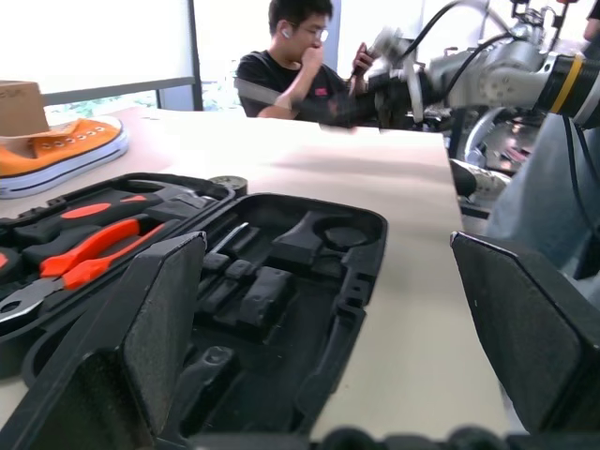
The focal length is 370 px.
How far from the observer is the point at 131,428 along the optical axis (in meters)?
0.06

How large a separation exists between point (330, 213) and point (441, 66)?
0.21m

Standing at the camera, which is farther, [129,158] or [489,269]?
[129,158]

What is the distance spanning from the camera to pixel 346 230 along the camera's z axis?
0.31 metres

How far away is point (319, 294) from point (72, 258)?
16.4 cm

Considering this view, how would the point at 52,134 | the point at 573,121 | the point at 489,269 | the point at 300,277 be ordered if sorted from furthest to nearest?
1. the point at 52,134
2. the point at 573,121
3. the point at 300,277
4. the point at 489,269

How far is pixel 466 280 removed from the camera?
9.6 cm

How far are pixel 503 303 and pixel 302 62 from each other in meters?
1.21

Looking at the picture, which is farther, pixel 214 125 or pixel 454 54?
pixel 214 125

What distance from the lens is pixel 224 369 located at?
0.18 metres

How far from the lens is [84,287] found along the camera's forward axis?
21.1 cm

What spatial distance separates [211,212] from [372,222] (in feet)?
0.45

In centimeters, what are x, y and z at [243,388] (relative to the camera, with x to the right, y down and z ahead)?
(-2.7, 7.8, 17.8)

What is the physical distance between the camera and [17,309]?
0.655 ft

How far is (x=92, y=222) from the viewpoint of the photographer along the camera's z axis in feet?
0.97

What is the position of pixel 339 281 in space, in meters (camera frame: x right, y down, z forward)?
(0.028, 0.038, 0.256)

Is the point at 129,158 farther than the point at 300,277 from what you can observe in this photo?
Yes

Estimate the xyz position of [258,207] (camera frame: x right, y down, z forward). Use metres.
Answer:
(-0.038, -0.018, 0.346)

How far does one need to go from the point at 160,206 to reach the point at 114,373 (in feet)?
0.95

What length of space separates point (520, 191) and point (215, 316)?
33.08 inches

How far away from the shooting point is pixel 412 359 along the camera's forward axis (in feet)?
0.68

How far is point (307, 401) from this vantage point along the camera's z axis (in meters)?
0.15

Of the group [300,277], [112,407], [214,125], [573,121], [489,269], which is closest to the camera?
[112,407]
